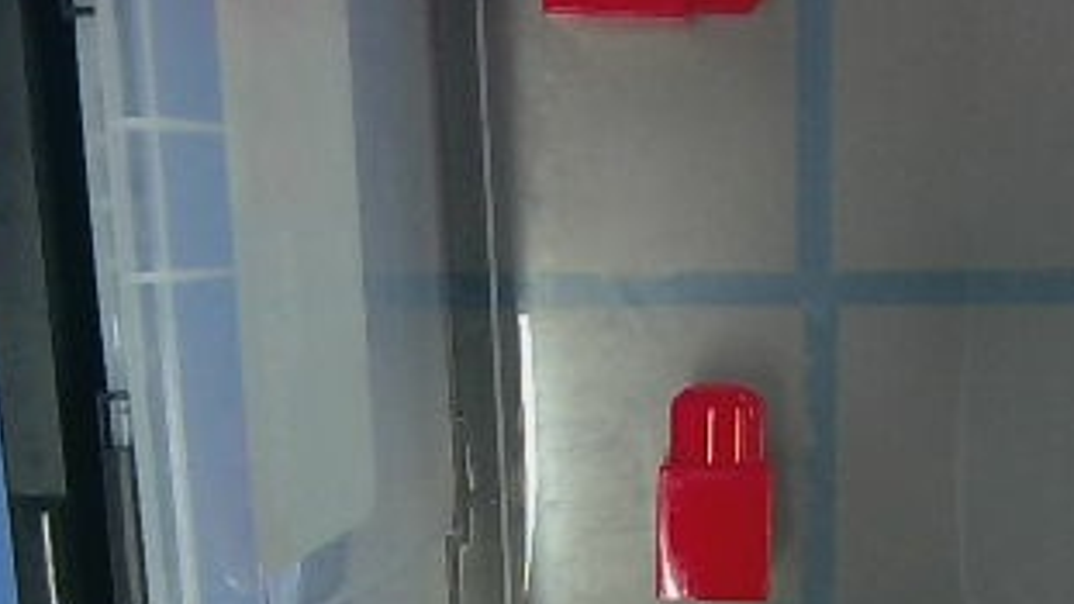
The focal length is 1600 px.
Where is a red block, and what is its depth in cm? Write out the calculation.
Location: (720, 481)
Endpoints: (714, 384), (714, 598)
Size in the image = 598 - 384 = 214 px
Physical size ~ 6.0 cm
Depth = focal length * physical size / size in the image = 1600 * 6.0 / 214 = 44.9 cm
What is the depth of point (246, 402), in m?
0.324
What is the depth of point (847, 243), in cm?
45.6
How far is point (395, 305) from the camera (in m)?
0.416
